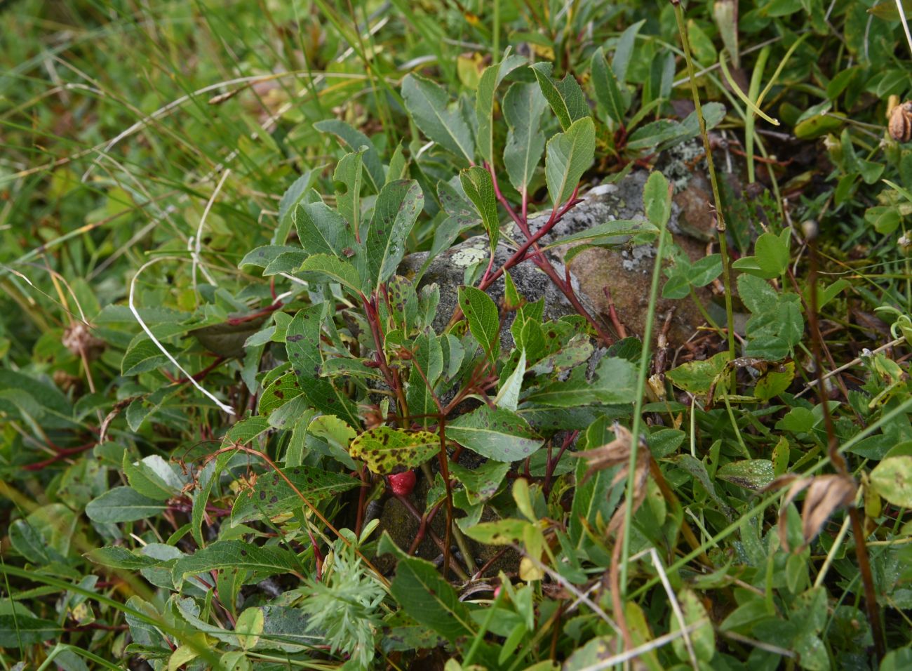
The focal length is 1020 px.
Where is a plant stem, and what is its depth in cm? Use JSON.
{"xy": [638, 401], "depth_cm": 29.2}
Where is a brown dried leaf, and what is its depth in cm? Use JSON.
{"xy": [621, 460], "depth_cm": 28.5}
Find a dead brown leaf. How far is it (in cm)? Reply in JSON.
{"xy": [814, 502], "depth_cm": 26.6}
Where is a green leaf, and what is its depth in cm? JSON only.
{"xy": [286, 495], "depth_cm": 34.9}
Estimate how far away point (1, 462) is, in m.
0.50
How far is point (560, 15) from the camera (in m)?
0.51
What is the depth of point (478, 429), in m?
0.34
